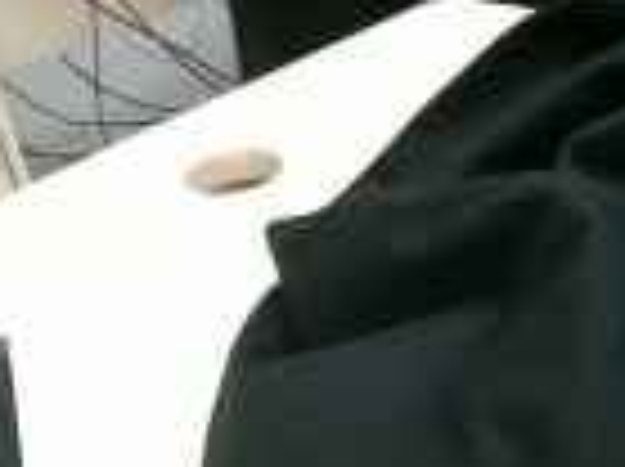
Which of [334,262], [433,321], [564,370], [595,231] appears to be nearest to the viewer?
[564,370]

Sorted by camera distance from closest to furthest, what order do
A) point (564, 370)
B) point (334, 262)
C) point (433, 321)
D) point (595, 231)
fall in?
1. point (564, 370)
2. point (595, 231)
3. point (433, 321)
4. point (334, 262)

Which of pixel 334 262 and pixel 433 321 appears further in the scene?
pixel 334 262

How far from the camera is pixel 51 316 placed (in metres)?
0.388

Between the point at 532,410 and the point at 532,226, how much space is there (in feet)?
0.174

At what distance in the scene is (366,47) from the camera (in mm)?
607

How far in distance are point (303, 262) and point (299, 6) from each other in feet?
4.333

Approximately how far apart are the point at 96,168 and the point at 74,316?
14.2cm

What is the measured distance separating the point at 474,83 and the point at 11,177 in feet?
5.187

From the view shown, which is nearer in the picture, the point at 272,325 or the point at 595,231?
the point at 595,231

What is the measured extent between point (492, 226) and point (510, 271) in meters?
0.011

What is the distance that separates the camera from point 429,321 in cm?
22.4

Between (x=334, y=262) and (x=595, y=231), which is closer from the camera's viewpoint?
(x=595, y=231)

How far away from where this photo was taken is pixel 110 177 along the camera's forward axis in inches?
19.55

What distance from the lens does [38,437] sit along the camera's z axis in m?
0.323

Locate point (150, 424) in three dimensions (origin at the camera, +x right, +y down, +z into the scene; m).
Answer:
(-0.053, 0.064, 0.320)

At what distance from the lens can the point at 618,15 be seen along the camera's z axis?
254mm

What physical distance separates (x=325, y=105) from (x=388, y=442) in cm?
36.7

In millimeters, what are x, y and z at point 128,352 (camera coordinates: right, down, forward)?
(-68, 44, 359)

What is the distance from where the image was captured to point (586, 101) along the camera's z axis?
25.0 centimetres

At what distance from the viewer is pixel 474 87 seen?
0.273 m

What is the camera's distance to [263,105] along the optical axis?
55.1 centimetres

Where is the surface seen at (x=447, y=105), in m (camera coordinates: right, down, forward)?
(0.038, -0.035, 0.275)
